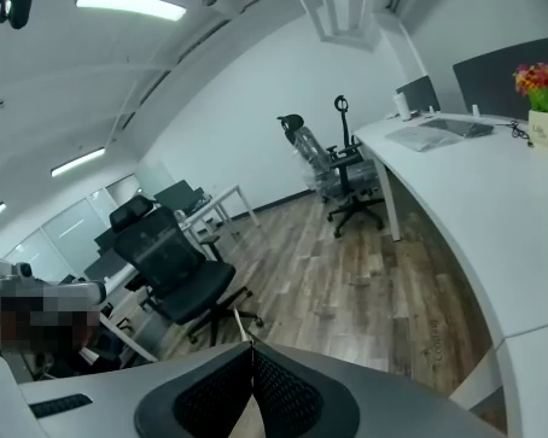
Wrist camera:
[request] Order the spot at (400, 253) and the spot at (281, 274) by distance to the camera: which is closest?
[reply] The spot at (400, 253).
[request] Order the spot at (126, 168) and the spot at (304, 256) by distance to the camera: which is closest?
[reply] The spot at (304, 256).
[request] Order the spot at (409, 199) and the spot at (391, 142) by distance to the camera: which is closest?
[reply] The spot at (391, 142).
